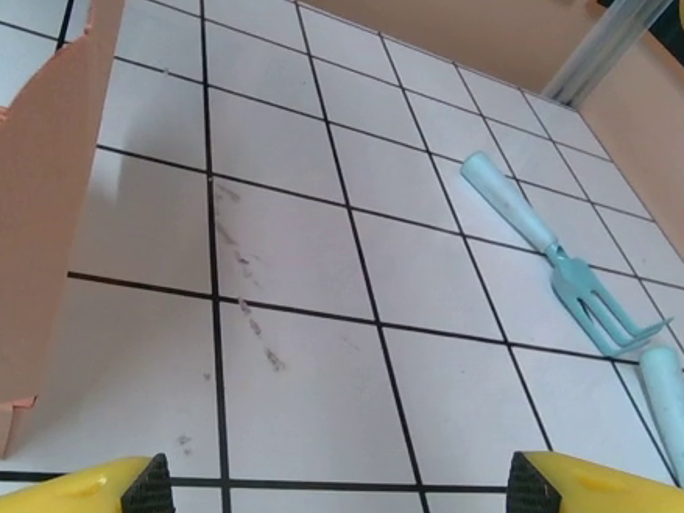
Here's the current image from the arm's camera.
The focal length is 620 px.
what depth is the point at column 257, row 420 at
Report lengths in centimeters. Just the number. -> 28.5
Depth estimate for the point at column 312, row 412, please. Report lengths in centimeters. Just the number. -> 30.2
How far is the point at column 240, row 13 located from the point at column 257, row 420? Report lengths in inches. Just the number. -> 15.8
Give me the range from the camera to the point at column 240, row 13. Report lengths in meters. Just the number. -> 0.553
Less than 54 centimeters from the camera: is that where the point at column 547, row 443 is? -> Yes
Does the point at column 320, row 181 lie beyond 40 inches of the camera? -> No
